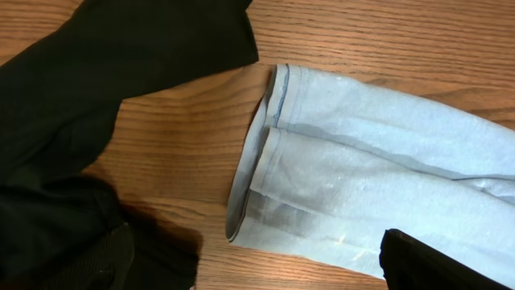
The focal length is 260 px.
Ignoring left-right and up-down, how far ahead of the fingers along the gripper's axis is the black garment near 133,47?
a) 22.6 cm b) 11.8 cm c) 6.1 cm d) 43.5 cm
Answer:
b
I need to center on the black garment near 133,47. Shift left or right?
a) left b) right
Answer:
a
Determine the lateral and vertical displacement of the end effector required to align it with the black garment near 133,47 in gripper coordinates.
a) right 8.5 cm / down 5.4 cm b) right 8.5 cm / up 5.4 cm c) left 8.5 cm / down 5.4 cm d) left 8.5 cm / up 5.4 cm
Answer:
d
